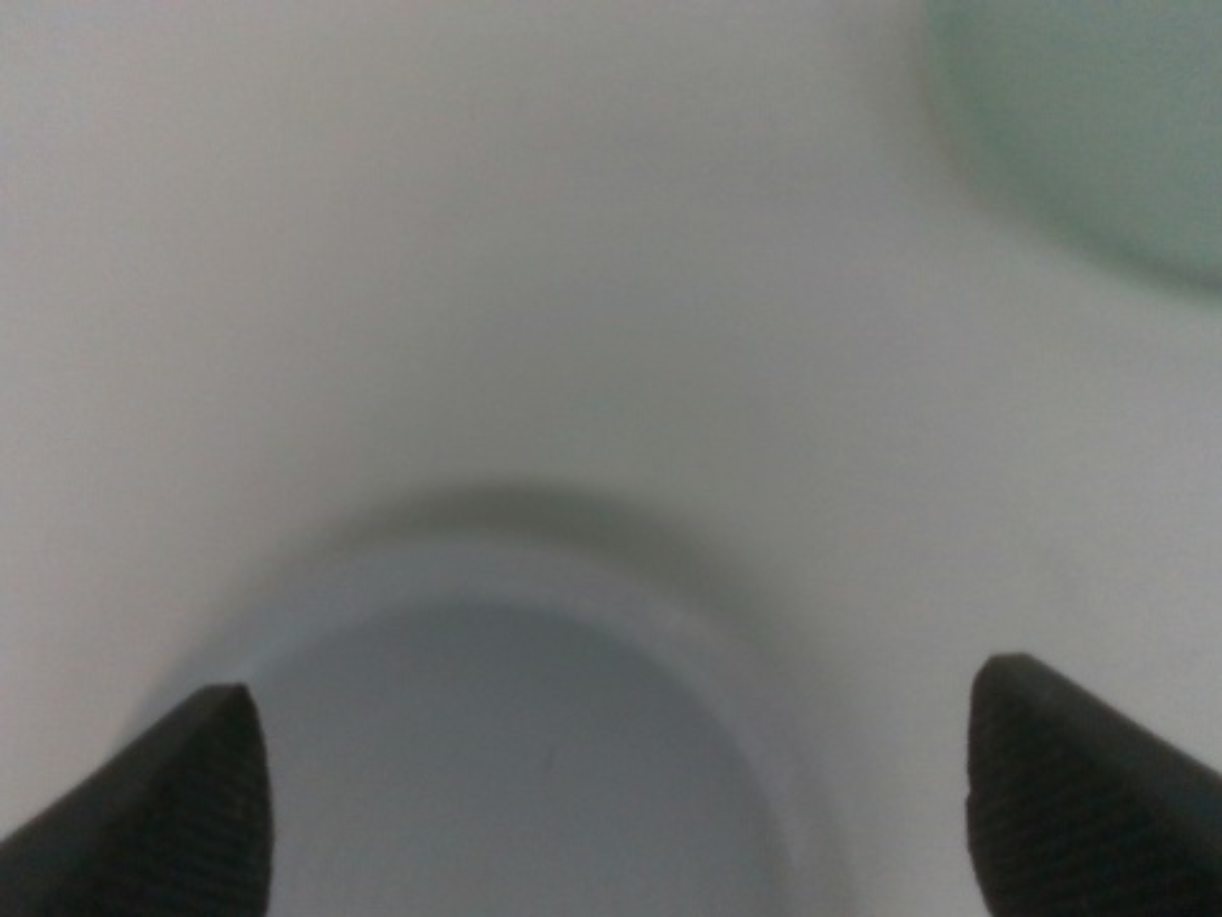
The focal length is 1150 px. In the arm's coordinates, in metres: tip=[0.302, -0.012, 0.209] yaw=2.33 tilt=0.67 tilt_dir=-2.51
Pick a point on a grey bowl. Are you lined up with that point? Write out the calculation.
Grey bowl: at (518, 750)
Going straight down, the gripper lands at: (548, 795)
Error right in the picture ≈ -0.007 m
Error up in the picture ≈ 0.011 m
Picture right, in the arm's axes = (cos(yaw), sin(yaw)) = (cos(2.33), sin(2.33)) = (-0.688, 0.725)
Picture up, in the arm's axes = (-sin(yaw), cos(yaw)) = (-0.725, -0.688)
Move = error right * picture right + error up * picture up = -0.007 * (-0.688, 0.725) + 0.011 * (-0.725, -0.688) = (-0.003, -0.013) m
Target = tip + move = (0.302, -0.012) + (-0.003, -0.013) = (0.299, -0.025) m
Length of the move = sqrt((-0.003)^2 + (-0.013)^2) = 0.013 m
Lined up (within 0.02 m)? 0.013 < 0.02, so yes
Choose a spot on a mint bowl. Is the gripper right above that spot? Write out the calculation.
Mint bowl: at (1177, 128)
Going straight down, the gripper lands at: (548, 795)
Error right in the picture ≈ 0.199 m
Error up in the picture ≈ 0.193 m
Picture right, in the arm's axes = (cos(yaw), sin(yaw)) = (cos(2.33), sin(2.33)) = (-0.688, 0.725)
Picture up, in the arm's axes = (-sin(yaw), cos(yaw)) = (-0.725, -0.688)
Move = error right * picture right + error up * picture up = 0.199 * (-0.688, 0.725) + 0.193 * (-0.725, -0.688) = (-0.277, 0.011) m
Target = tip + move = (0.302, -0.012) + (-0.277, 0.011) = (0.025, -0.001) m
Length of the move = sqrt((-0.277)^2 + 0.011^2) = 0.277 m
Lined up (within 0.02 m)? 0.277 >= 0.02, so no
